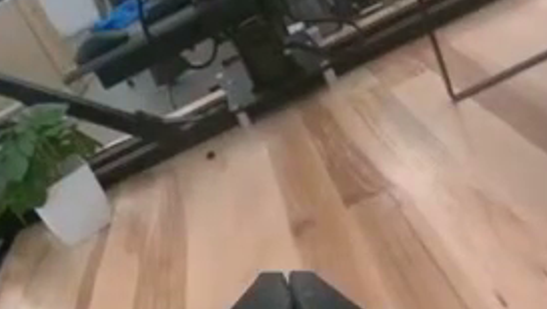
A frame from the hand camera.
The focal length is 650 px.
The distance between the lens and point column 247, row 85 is 30.4 inches.
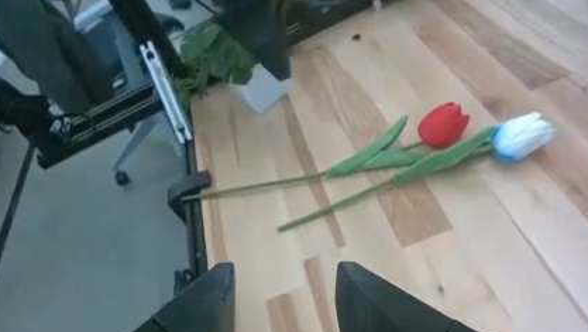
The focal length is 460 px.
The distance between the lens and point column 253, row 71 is 22.4 inches.
